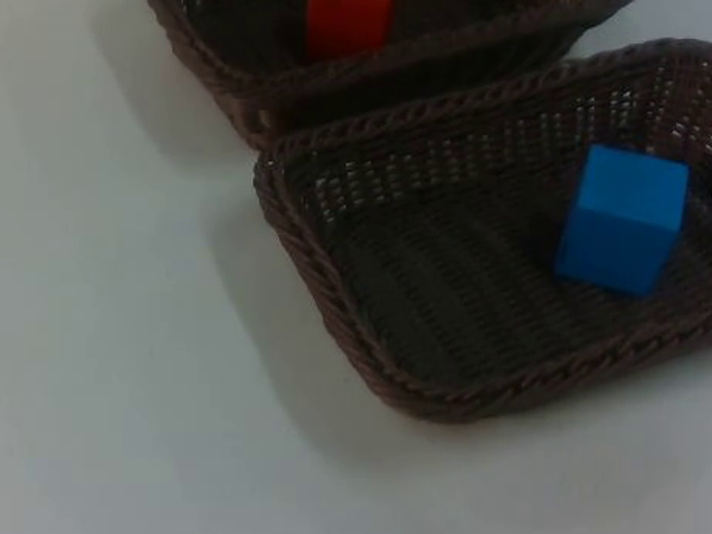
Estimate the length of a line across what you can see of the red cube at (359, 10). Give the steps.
Actual size ≈ 5.1 cm
Opposite edges: (307, 10), (391, 10)
Apparent size = 391 - 307 = 84 px
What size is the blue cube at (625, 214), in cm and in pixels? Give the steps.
Actual size ≈ 6.9 cm
Opposite edges: (606, 287), (642, 154)
Apparent size = √((642 - 606)² + (287 - 154)²) = 138 px
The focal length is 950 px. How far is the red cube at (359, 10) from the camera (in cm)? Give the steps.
Distance from the camera = focal length · actual size / apparent size = 950 · 5.1 / 84 = 57.7 cm
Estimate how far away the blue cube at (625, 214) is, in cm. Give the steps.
Distance from the camera = focal length · actual size / apparent size = 950 · 6.9 / 138 = 47.5 cm
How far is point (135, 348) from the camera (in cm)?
49.6
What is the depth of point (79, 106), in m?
0.621
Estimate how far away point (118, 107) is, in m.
0.619
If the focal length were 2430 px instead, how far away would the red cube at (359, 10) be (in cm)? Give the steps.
Distance from the camera = focal length · actual size / apparent size = 2430 · 5.1 / 84 = 147.5 cm
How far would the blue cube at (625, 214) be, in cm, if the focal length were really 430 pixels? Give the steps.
Distance from the camera = focal length · actual size / apparent size = 430 · 6.9 / 138 = 21.5 cm
